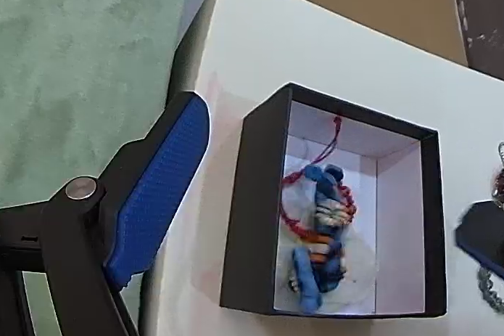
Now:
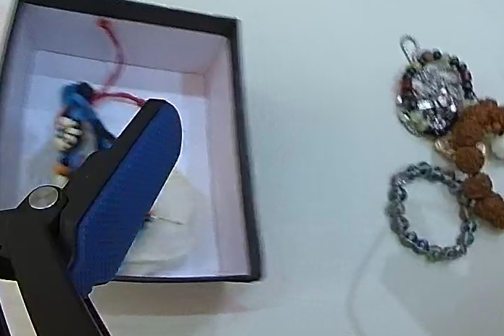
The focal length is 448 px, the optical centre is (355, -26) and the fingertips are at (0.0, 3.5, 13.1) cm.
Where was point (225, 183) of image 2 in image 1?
[398, 246]
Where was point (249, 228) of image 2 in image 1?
[432, 281]
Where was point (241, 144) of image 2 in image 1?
[433, 223]
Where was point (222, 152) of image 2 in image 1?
[399, 223]
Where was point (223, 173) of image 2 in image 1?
[394, 238]
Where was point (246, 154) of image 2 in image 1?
[440, 232]
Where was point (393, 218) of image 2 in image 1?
[483, 280]
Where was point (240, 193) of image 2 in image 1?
[425, 258]
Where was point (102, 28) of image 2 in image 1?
[334, 123]
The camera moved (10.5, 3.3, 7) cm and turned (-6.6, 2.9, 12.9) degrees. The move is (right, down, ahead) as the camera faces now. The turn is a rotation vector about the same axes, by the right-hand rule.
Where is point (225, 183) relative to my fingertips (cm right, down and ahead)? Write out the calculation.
In image 1: (398, 246)
Lens distortion: too large to triangulate
Depth ≈ 17.3 cm
Right of the camera ≈ -5.6 cm
Down from the camera ≈ 9.1 cm
From the fingertips = (right, down, depth) - fingertips = (-5.6, 9.1, 17.3) - (0.0, 3.5, 13.1) = (-5.6, 5.6, 4.2) cm
Between the fingers? no
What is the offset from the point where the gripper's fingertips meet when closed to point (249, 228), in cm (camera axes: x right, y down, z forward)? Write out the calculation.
In image 1: (432, 281)
Lens distortion: too large to triangulate
Depth ≈ 14.3 cm
Right of the camera ≈ -3.9 cm
Down from the camera ≈ 9.4 cm
From the fingertips = (right, down, depth) - fingertips = (-3.9, 9.4, 14.3) - (0.0, 3.5, 13.1) = (-3.9, 5.9, 1.2) cm
Between the fingers? no
